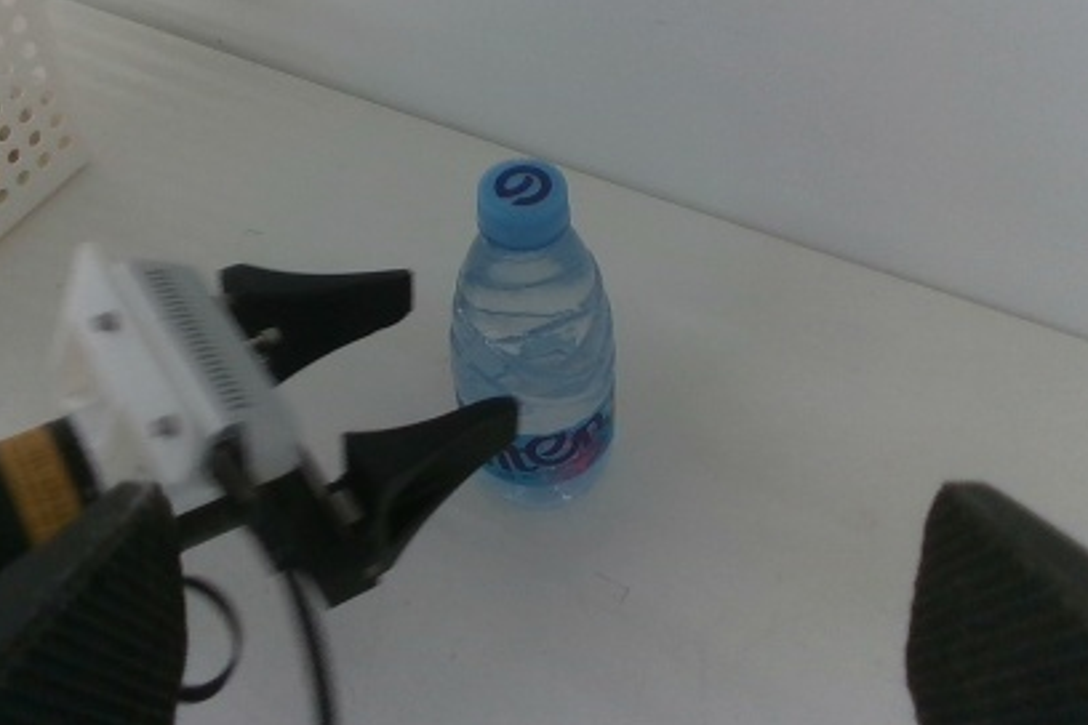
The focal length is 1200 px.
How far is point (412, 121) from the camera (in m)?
0.711
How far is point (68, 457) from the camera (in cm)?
37.0
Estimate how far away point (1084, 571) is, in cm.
9.6
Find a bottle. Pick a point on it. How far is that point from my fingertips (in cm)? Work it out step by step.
Where the fingertips would meet: pixel (550, 573), depth ~ 11.9 cm
Bottle: pixel (532, 339), depth ~ 42.8 cm
Ahead = object depth - fingertip depth = 42.8 - 11.9 = 30.9 cm
Right of the fingertips ~ 1.1 cm
Down from the fingertips ~ 0.0 cm
Total distance = sqrt(ahead**2 + right**2 + down**2) = sqrt(30.9**2 + 1.1**2 + 0.0**2) = 30.9 cm
